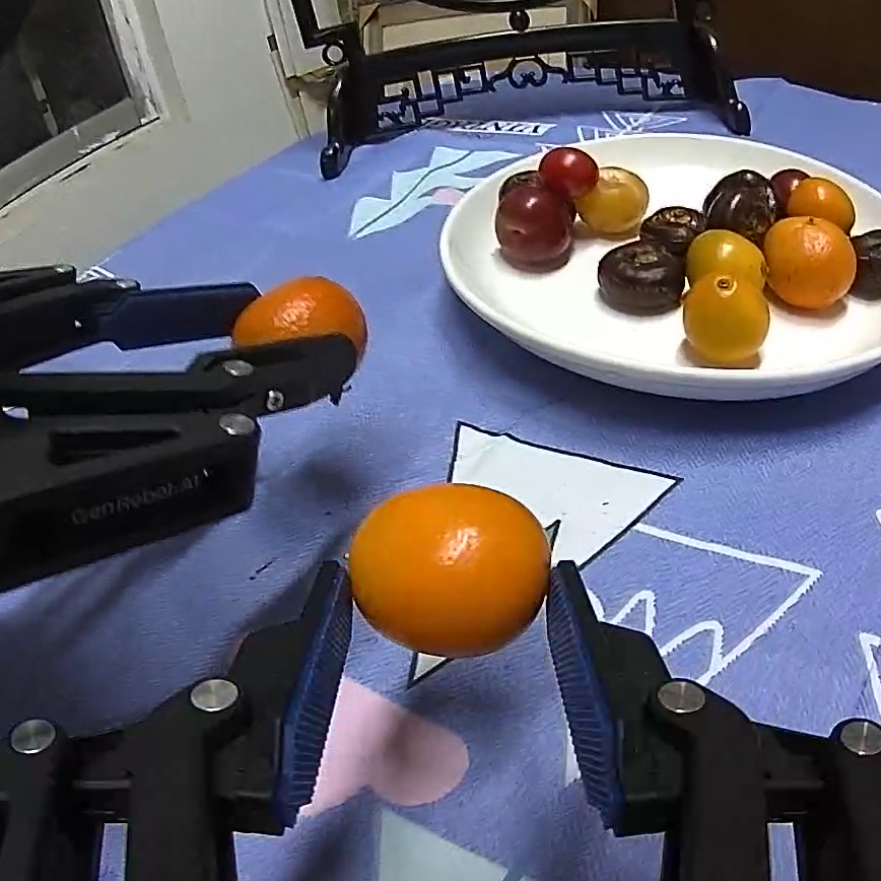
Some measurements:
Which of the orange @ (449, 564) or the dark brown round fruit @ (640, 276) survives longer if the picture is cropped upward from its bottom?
the dark brown round fruit
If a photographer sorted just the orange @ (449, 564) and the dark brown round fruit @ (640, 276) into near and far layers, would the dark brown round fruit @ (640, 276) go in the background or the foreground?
the background
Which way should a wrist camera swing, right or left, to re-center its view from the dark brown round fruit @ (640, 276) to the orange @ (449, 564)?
left
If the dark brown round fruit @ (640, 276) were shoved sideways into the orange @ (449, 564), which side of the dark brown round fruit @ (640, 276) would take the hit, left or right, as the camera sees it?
left
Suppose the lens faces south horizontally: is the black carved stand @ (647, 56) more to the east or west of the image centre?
west
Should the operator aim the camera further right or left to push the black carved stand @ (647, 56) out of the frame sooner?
left
